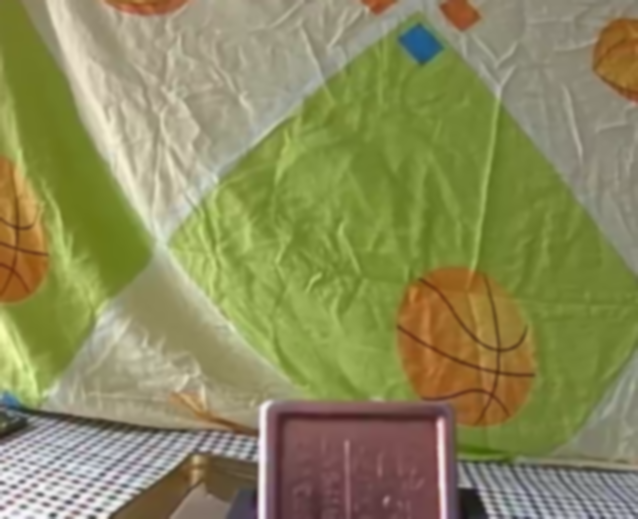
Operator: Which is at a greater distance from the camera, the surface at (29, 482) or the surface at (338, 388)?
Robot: The surface at (338, 388)
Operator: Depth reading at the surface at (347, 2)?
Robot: 49.0 cm
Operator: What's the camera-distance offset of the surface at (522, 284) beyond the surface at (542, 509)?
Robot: 9.1 cm
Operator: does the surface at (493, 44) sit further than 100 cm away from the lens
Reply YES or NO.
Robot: NO
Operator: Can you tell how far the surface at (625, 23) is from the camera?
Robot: 49.7 cm
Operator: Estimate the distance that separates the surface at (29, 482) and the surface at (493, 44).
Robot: 60.4 cm
